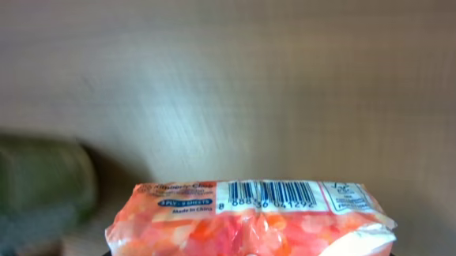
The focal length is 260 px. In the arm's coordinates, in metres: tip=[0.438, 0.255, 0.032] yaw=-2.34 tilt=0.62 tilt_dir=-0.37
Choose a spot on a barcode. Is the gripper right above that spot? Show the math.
Barcode: pixel (269, 194)
Where the gripper would land: (249, 235)
Gap right in the image ≈ 0.012 m
Gap up in the image ≈ 0.017 m
Image right, in the arm's axes = (cos(yaw), sin(yaw)) = (cos(-2.34), sin(-2.34)) = (-0.696, -0.718)
Image up, in the arm's axes = (-sin(yaw), cos(yaw)) = (0.718, -0.696)
Move = gap right · image right + gap up · image up = 0.012 · (-0.696, -0.718) + 0.017 · (0.718, -0.696) = (0.004, -0.020) m
New position = tip + move = (0.438, 0.255) + (0.004, -0.020) = (0.442, 0.235) m
Length of the move = √(0.004² + (-0.020)²) = 0.02040 m
Lined up (within 0.02 m)? 0.02040 ≥ 0.02, so no
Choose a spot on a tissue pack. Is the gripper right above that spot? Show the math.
Tissue pack: pixel (249, 238)
Where the gripper would land: (249, 235)
Gap right in the image ≈ 0.009 m
Gap up in the image ≈ 0.008 m
Image right, in the arm's axes = (cos(yaw), sin(yaw)) = (cos(-2.34), sin(-2.34)) = (-0.696, -0.718)
Image up, in the arm's axes = (-sin(yaw), cos(yaw)) = (0.718, -0.696)
Move = gap right · image right + gap up · image up = 0.009 · (-0.696, -0.718) + 0.008 · (0.718, -0.696) = (-0.001, -0.012) m
New position = tip + move = (0.438, 0.255) + (-0.001, -0.012) = (0.437, 0.243) m
Length of the move = √((-0.001)² + (-0.012)²) = 0.012 m
Lined up (within 0.02 m)? 0.012 < 0.02, so yes
